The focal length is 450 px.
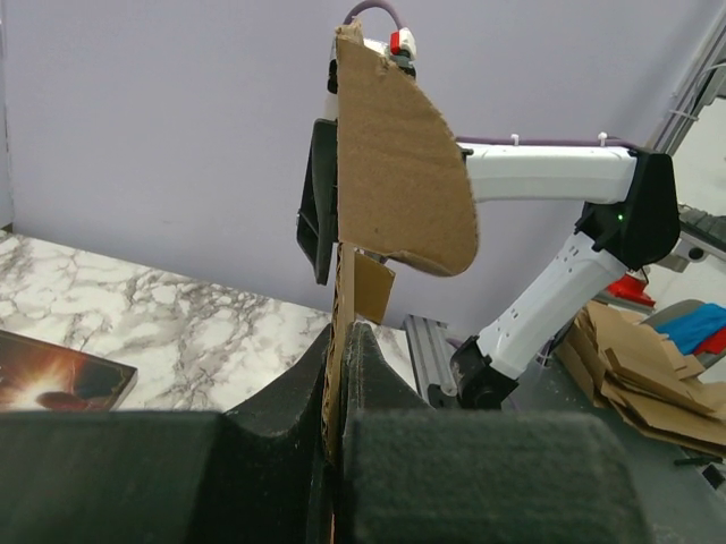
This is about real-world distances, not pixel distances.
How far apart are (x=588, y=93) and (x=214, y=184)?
634mm

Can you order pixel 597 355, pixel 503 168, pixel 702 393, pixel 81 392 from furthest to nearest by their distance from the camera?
pixel 702 393, pixel 597 355, pixel 81 392, pixel 503 168

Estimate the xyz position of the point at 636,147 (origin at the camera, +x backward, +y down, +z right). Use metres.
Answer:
(-0.461, -0.136, 0.282)

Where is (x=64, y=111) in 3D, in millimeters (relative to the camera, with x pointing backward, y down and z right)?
(-705, -267, -486)

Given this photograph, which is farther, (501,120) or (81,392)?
(501,120)

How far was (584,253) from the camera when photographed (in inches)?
19.92

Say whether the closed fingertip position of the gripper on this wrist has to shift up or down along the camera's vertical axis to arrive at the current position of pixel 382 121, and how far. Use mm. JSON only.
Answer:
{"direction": "up", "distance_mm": 58}

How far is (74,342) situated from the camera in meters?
0.579

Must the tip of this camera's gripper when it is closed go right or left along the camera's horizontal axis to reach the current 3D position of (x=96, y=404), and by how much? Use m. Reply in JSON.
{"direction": "left", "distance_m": 0.296}

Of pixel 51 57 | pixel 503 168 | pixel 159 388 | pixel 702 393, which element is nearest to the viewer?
pixel 503 168

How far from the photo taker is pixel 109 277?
2.376ft

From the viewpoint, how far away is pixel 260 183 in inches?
30.22

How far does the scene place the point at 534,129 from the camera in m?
0.733

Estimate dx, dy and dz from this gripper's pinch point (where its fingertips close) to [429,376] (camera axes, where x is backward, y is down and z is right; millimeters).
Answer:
(-610, 150, 113)

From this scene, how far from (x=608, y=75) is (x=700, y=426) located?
2.129 ft

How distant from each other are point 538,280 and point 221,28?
0.580m

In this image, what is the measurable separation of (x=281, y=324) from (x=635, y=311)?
1214 millimetres

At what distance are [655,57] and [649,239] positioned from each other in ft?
1.304

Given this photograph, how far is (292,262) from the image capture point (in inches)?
32.96

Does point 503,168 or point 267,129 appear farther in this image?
point 267,129

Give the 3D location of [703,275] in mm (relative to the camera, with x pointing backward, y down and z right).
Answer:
(-1945, -9, 1489)

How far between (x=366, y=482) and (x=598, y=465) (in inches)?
0.65

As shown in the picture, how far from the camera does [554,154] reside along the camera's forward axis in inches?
17.50

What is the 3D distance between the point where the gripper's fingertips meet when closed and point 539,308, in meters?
0.445

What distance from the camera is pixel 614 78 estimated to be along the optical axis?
69.5 cm

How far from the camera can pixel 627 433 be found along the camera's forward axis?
792mm

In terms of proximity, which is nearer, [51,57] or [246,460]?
[246,460]
